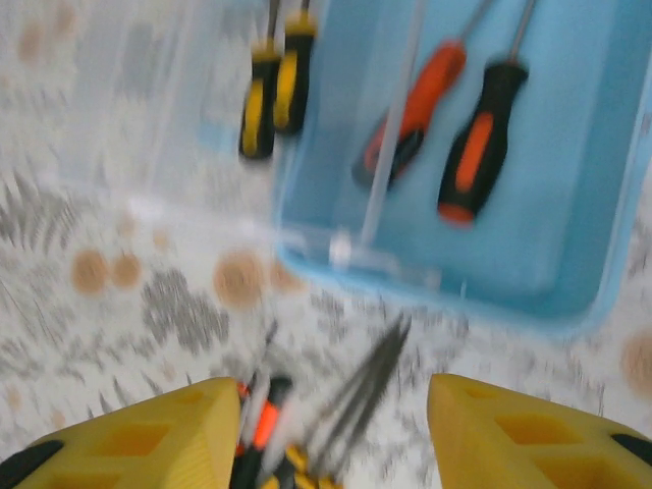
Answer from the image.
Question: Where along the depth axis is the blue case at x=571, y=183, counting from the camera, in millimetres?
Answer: 224

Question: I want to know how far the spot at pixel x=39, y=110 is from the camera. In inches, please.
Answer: 14.7

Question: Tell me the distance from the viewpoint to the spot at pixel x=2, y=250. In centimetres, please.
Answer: 37.6

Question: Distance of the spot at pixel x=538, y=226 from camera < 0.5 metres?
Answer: yes

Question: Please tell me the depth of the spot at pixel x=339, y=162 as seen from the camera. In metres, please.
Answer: 0.269

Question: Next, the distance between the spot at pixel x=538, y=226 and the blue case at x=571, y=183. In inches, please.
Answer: 1.2

